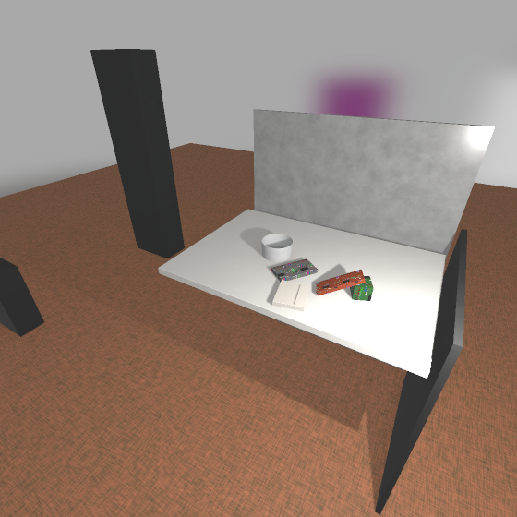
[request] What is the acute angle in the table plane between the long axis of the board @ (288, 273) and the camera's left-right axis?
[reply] 24°
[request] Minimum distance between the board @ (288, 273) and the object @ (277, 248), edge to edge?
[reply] 4 cm
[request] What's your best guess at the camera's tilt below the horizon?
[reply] 32°
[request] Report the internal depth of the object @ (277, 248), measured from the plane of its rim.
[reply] 6 cm
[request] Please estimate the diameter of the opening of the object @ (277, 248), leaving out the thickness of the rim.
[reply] 12 cm
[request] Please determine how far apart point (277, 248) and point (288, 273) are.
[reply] 12 cm
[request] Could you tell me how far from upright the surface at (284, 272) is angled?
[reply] 88°
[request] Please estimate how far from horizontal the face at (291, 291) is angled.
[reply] 0°
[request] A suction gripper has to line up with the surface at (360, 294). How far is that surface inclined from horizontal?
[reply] 90°
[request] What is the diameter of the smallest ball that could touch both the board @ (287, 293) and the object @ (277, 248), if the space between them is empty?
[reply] 14 cm
